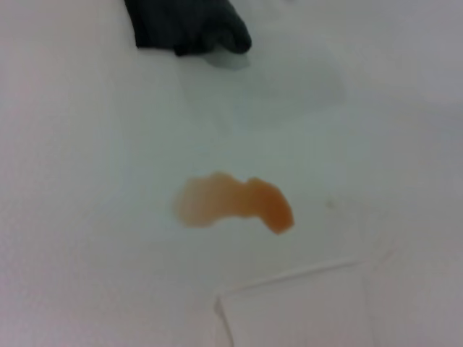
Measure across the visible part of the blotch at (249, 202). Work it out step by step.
True span ≈ 7.1 cm
Edges: (176, 197), (290, 206)
Span in pixels = √((290 − 176)² + (206 − 197)²) = 114 px
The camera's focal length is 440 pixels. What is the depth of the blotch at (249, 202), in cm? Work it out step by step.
Distance = focal length × true span / span in pixels = 440 × 7.1 / 114 = 27.4 cm
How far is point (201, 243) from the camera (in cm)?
24.2
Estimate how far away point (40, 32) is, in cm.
27.5
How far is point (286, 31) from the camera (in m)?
0.338
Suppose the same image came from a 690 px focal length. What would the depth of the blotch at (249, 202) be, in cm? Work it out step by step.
Distance = focal length × true span / span in pixels = 690 × 7.1 / 114 = 43.0 cm
